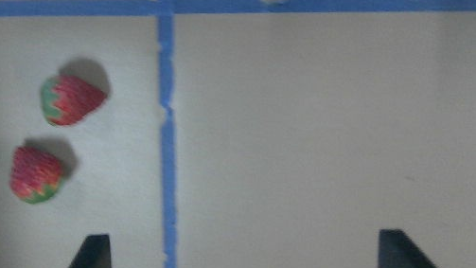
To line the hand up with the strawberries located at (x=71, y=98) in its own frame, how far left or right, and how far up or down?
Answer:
91 millimeters left / 41 millimeters up
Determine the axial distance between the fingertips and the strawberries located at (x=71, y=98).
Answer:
92 millimeters
